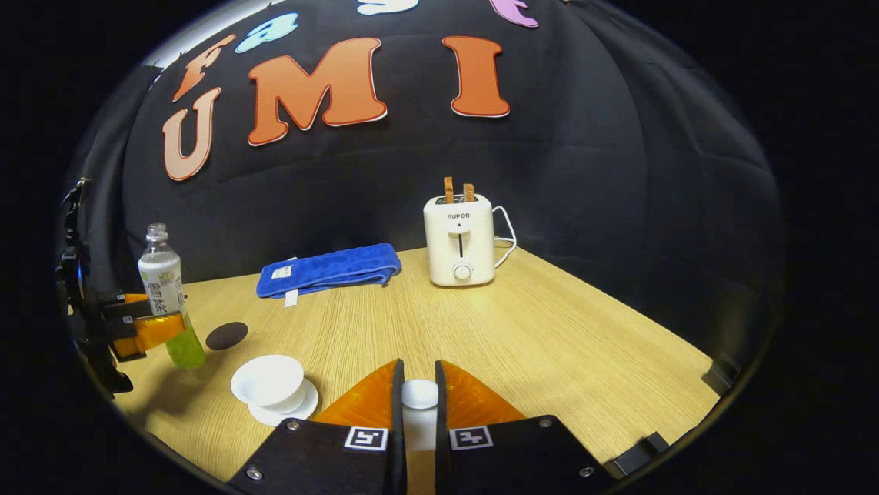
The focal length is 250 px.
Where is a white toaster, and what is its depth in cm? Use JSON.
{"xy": [456, 222], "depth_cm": 42.4}
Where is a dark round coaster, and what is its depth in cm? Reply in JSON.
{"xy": [227, 335], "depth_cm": 35.0}
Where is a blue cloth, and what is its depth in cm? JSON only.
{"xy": [357, 265], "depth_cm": 59.1}
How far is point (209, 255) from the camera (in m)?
0.630
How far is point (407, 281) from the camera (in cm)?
54.2
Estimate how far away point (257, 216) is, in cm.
61.7
